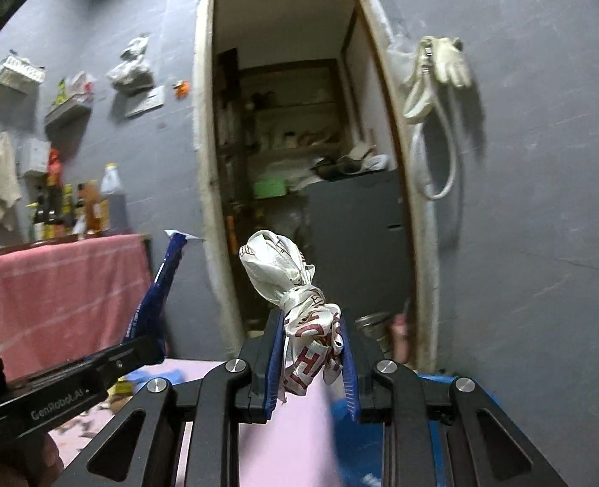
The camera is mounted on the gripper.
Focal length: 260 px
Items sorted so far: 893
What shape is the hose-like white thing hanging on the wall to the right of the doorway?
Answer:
It hangs in a long, curved loop.
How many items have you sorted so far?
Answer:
893 items
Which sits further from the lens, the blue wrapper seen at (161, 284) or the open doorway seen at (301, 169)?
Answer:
The open doorway.
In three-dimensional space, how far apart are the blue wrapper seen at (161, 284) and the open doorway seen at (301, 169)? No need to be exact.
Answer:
196 centimeters.
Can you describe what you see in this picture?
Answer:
My gripper is holding a knotted white plastic bag with red lettering in a grey-walled room, with a doorway behind it and bottles standing near a pink cloth on the left.
